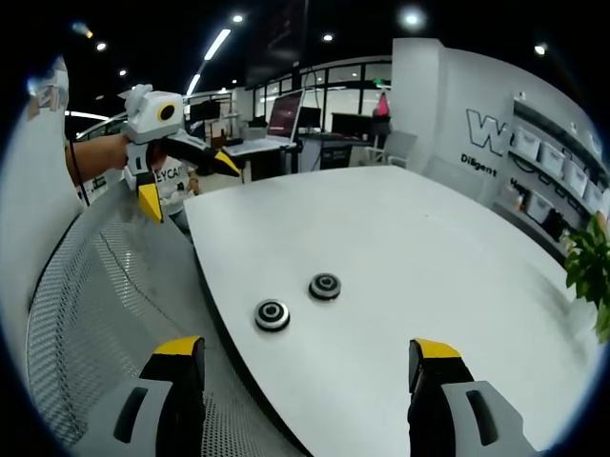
distance from camera to the point at (349,133) in inches? Reply in plain English.
Answer: About 106.4 inches from the camera.
By how much does the camera's distance to the point at (248,93) exceed its distance to the point at (246,345) in inches? Reply in plain English.
Answer: 142.3 inches more distance.
Compute the depth of the point at (460,265) in camera coordinates. (Unit: inches) Reply in plain English.
Answer: It's roughly 13.7 inches from the lens.
In terms of distance from the camera, does the point at (370,238) exceed the point at (333,319)? Reply YES or NO.
Answer: YES
Can you tell how far the point at (473,284) is from the camera in inches? Reply in plain English.
Answer: It's about 11.8 inches away.
If I drew a straight line from the point at (333,319) to the point at (246,345), how long would it be in inches? Reply in plain English.
Answer: Roughly 4.5 inches in a straight line.
